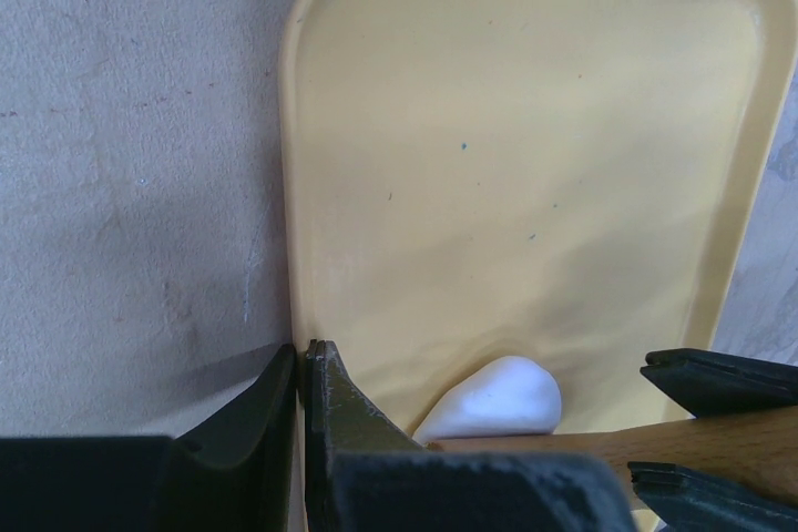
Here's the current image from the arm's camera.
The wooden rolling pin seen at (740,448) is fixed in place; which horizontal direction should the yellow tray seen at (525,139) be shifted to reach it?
right
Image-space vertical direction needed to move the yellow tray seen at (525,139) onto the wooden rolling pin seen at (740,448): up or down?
down
